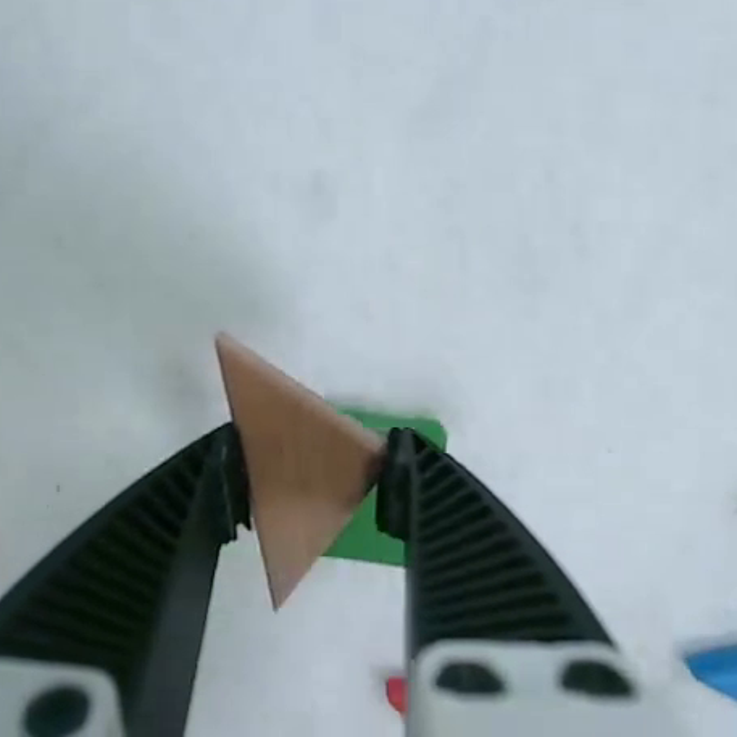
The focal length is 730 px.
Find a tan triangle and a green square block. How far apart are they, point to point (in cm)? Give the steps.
Tan triangle: at (312, 458), depth: about 12.2 cm
Green square block: at (358, 542), depth: about 16.6 cm
Offset in the image plane: about 2.8 cm
Depth offset = 16.6 - 12.2 = 4.4 cm
Total distance = sqrt(offset in the image plane^2 + depth offset^2) = sqrt(2.8^2 + 4.4^2) = 5.2 cm
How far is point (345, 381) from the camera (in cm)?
16.1
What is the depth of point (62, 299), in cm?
15.7
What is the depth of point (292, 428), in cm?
12.1
